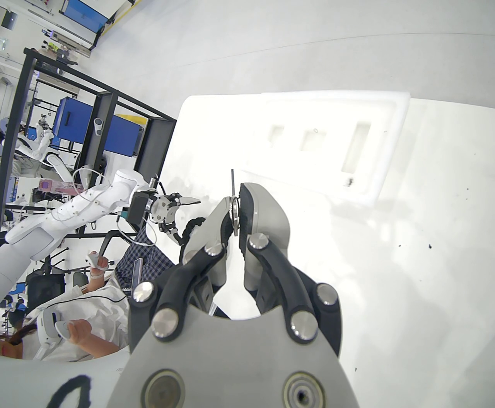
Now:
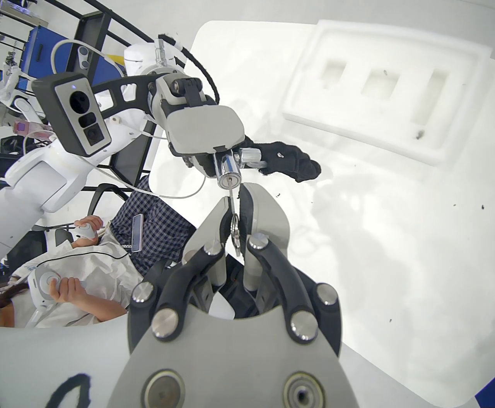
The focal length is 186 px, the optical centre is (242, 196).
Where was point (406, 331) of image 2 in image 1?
[371, 381]
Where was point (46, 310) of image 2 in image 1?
[50, 347]
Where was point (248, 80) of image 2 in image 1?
[218, 142]
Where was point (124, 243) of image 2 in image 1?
[125, 286]
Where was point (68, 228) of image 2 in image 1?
[85, 271]
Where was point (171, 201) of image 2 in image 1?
[163, 249]
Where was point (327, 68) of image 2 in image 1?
[274, 131]
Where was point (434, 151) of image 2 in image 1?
[364, 197]
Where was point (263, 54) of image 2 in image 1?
[229, 120]
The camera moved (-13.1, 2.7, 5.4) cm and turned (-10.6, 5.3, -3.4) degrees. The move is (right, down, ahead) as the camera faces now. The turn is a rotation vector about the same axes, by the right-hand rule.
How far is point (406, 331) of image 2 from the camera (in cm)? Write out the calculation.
Same point in image 1: (371, 381)
Lens distortion: too large to triangulate
Depth ≈ 31.9 cm
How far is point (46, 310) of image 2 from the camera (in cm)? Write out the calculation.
Same point in image 1: (50, 347)
Lens distortion: too large to triangulate
Depth ≈ 53.6 cm
